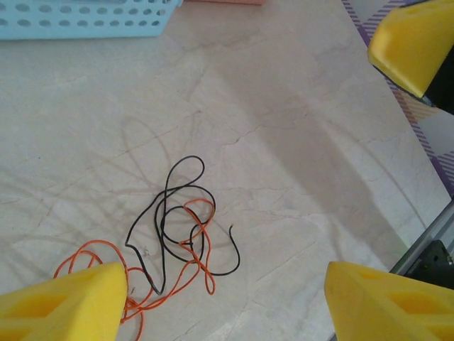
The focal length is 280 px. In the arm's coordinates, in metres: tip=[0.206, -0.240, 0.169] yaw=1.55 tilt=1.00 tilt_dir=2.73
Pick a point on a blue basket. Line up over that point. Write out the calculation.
Blue basket: at (25, 19)
Going straight down, the gripper lands at: (122, 291)
Error right in the picture ≈ -0.108 m
Error up in the picture ≈ 0.192 m
Picture right, in the arm's axes = (cos(yaw), sin(yaw)) = (cos(1.55), sin(1.55)) = (0.021, 1.000)
Picture up, in the arm's axes = (-sin(yaw), cos(yaw)) = (-1.000, 0.021)
Move = error right * picture right + error up * picture up = -0.108 * (0.021, 1.000) + 0.192 * (-1.000, 0.021) = (-0.194, -0.104) m
Goal = tip + move = (0.206, -0.240) + (-0.194, -0.104) = (0.012, -0.344) m
Length of the move = sqrt((-0.194)^2 + (-0.104)^2) = 0.220 m
Lined up already (within 0.02 m)? 0.220 >= 0.02, so no
